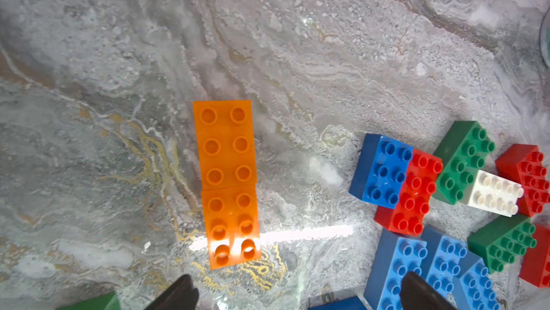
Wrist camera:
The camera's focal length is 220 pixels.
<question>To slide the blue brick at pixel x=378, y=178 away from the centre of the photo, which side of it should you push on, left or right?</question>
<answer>left</answer>
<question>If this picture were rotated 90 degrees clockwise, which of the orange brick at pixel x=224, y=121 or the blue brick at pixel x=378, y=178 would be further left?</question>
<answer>the blue brick</answer>
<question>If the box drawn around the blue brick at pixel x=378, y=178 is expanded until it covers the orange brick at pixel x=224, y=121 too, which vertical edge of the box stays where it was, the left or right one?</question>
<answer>right</answer>
